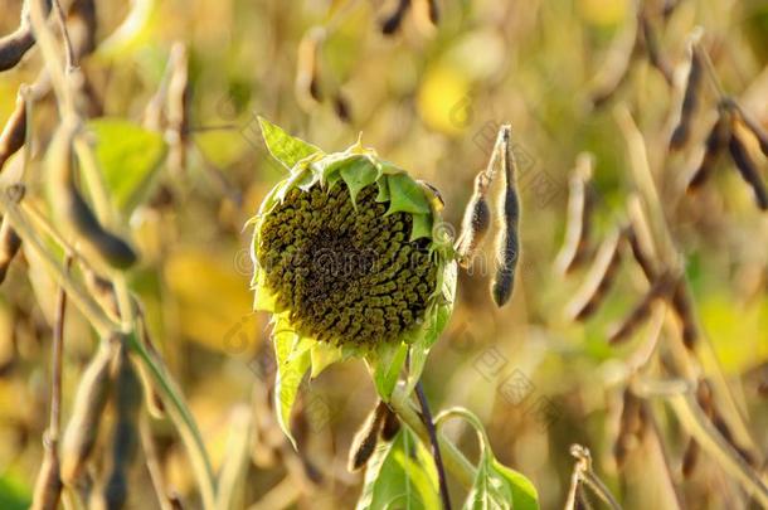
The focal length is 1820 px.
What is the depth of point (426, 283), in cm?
55.4
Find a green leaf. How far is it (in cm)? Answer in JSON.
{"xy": [432, 325], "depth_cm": 55.6}
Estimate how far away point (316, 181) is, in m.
0.560
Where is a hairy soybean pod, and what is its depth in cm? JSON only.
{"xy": [506, 226], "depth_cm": 53.3}
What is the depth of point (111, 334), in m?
0.551
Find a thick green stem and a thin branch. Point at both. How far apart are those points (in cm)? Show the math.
Thick green stem: at (443, 442), depth ≈ 58.1 cm
Thin branch: at (58, 362), depth ≈ 57.5 cm
Gap in the image plane ≈ 12.4 cm
Depth gap = 58.1 - 57.5 = 0.6 cm
Straight-line distance = √(gap in the image plane² + depth gap²) = √(12.4² + 0.6²) = 12.4 cm
